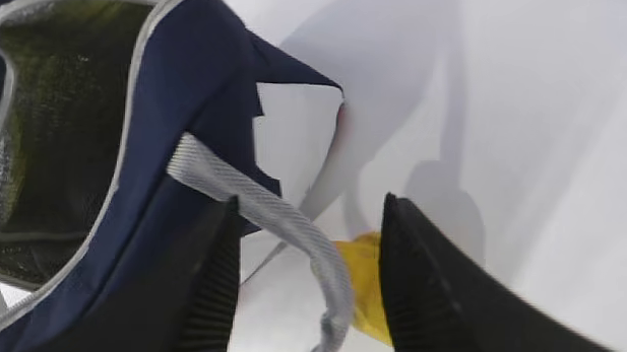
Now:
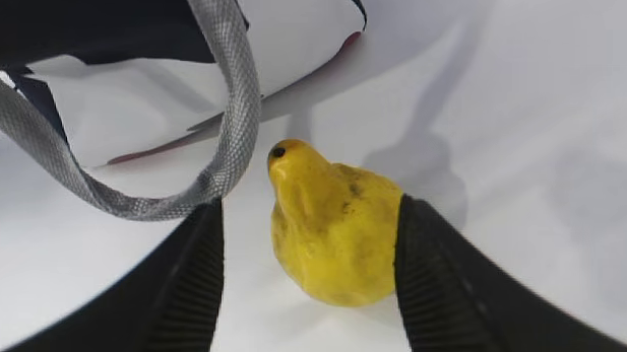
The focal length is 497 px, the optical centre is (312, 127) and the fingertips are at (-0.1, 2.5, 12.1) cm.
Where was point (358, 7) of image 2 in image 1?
[332, 86]
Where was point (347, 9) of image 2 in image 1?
[325, 94]
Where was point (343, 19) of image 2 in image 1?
[326, 103]
